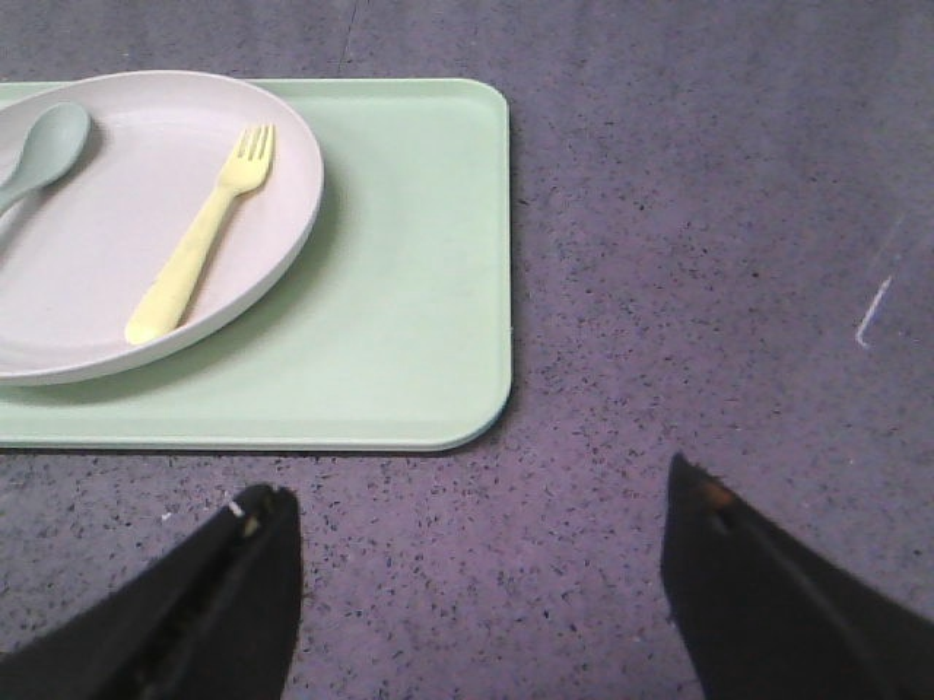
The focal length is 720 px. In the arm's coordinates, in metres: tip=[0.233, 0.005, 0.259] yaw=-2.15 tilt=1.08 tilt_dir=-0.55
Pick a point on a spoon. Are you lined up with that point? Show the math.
Spoon: pixel (56, 137)
Going straight down, the gripper lands: below the image
Offset right in the image ≈ -0.241 m
Offset up in the image ≈ 0.305 m
Image right, in the arm's axes = (cos(yaw), sin(yaw)) = (cos(-2.15), sin(-2.15)) = (-0.547, -0.837)
Image up, in the arm's axes = (-sin(yaw), cos(yaw)) = (0.837, -0.547)
Move = offset right · image right + offset up · image up = -0.241 · (-0.547, -0.837) + 0.305 · (0.837, -0.547) = (0.387, 0.035) m
New position = tip + move = (0.233, 0.005) + (0.387, 0.035) = (0.620, 0.040) m
Distance to move = √(0.387² + 0.035²) = 0.389 m
Lined up (within 0.02 m)? 0.389 ≥ 0.02, so no
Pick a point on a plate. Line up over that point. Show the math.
Plate: pixel (85, 244)
Going straight down, the gripper lands: below the image
Offset right in the image ≈ -0.207 m
Offset up in the image ≈ 0.230 m
Image right, in the arm's axes = (cos(yaw), sin(yaw)) = (cos(-2.15), sin(-2.15)) = (-0.547, -0.837)
Image up, in the arm's axes = (-sin(yaw), cos(yaw)) = (0.837, -0.547)
Move = offset right · image right + offset up · image up = -0.207 · (-0.547, -0.837) + 0.230 · (0.837, -0.547) = (0.306, 0.047) m
New position = tip + move = (0.233, 0.005) + (0.306, 0.047) = (0.539, 0.052) m
Distance to move = √(0.306² + 0.047²) = 0.310 m
Lined up before moving (within 0.02 m)? 0.310 ≥ 0.02, so no
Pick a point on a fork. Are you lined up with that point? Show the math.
Fork: pixel (164, 305)
Going straight down, the gripper lands: below the image
Offset right in the image ≈ -0.151 m
Offset up in the image ≈ 0.180 m
Image right, in the arm's axes = (cos(yaw), sin(yaw)) = (cos(-2.15), sin(-2.15)) = (-0.547, -0.837)
Image up, in the arm's axes = (-sin(yaw), cos(yaw)) = (0.837, -0.547)
Move = offset right · image right + offset up · image up = -0.151 · (-0.547, -0.837) + 0.180 · (0.837, -0.547) = (0.233, 0.028) m
New position = tip + move = (0.233, 0.005) + (0.233, 0.028) = (0.466, 0.033) m
Distance to move = √(0.233² + 0.028²) = 0.235 m
Lined up (within 0.02 m)? 0.235 ≥ 0.02, so no
